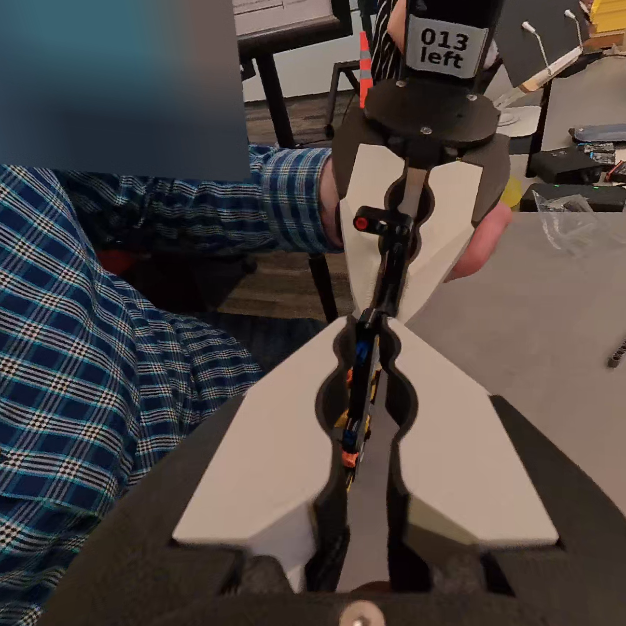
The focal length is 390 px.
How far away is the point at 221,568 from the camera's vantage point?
0.057 metres

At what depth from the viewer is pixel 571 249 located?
428 millimetres

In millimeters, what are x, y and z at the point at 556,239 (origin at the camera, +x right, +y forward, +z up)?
(296, 447, 86)

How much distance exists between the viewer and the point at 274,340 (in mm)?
418

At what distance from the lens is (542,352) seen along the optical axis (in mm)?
320

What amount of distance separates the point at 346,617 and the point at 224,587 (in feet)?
0.065

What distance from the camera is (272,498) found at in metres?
0.068

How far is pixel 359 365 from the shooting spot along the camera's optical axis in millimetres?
137

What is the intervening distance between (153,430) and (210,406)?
89 mm

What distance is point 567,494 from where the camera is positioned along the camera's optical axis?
2.41 inches

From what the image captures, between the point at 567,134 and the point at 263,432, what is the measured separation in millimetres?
943

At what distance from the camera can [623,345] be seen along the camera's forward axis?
0.292 m

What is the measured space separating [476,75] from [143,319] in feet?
0.964

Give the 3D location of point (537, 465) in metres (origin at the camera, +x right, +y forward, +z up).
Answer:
(0.044, 0.068, -0.030)

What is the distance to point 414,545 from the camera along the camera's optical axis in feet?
0.222

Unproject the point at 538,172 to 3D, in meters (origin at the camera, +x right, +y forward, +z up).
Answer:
(0.382, 0.637, 0.230)
